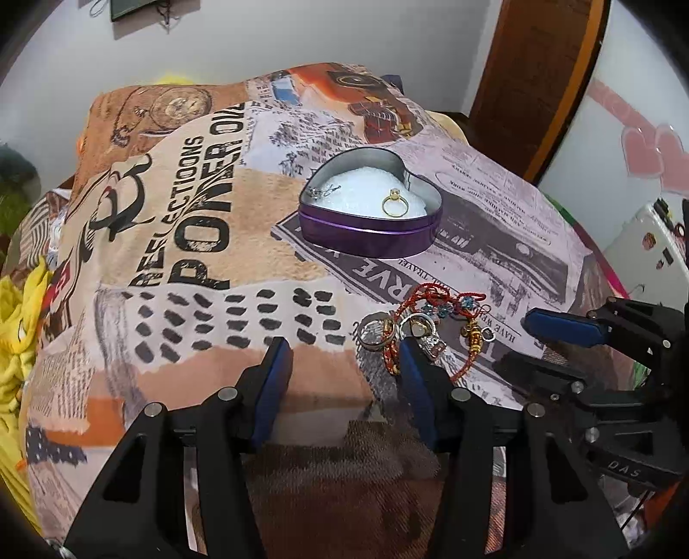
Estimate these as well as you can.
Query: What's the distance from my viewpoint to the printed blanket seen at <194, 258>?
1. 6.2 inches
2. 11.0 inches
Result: 1.
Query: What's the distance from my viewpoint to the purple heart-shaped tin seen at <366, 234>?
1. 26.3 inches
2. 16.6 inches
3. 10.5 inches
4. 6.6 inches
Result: 4.
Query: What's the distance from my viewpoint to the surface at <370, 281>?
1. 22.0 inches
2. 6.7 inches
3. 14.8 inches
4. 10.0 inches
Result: 2.
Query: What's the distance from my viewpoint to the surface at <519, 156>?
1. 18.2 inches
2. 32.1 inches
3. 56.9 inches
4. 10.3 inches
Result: 3.
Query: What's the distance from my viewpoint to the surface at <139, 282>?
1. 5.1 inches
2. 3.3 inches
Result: 1.
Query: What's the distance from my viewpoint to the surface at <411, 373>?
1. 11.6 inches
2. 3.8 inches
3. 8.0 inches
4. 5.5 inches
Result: 2.
